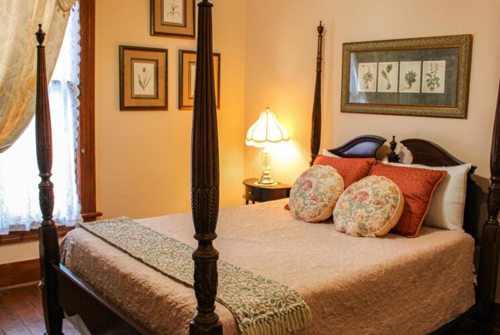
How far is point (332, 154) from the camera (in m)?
4.062
